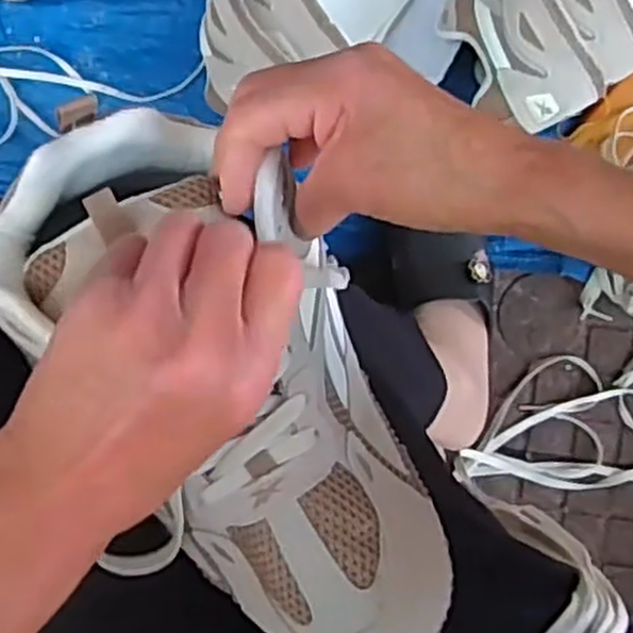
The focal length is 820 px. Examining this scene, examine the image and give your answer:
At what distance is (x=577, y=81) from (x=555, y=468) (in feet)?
1.107

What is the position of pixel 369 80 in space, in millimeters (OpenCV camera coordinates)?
(18, -79, 268)

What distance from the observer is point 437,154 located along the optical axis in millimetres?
270

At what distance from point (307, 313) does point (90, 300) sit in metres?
0.106

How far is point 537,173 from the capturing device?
0.269 meters

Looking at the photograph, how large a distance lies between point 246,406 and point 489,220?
105 mm

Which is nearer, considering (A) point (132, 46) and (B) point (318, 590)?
(B) point (318, 590)

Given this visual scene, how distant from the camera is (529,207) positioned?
27.2cm

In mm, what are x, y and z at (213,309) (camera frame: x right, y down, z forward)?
(-31, -3, 241)

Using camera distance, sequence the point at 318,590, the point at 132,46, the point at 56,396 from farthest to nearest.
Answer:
the point at 132,46 > the point at 318,590 > the point at 56,396

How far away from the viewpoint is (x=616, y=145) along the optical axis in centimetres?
68.3

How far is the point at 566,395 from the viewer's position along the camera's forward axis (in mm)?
725

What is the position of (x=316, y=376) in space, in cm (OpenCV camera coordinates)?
(0.0, 2.3, 32.7)

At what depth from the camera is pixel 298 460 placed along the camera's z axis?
0.314 meters

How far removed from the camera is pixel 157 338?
0.772 feet

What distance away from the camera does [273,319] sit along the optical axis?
248 millimetres

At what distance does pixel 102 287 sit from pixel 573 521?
0.600m

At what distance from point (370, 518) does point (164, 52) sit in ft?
1.681

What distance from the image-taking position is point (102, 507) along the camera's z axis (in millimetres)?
249

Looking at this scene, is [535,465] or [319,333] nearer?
[319,333]

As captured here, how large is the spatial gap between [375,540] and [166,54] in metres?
0.517

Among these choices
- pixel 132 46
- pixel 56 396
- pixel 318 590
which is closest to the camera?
pixel 56 396
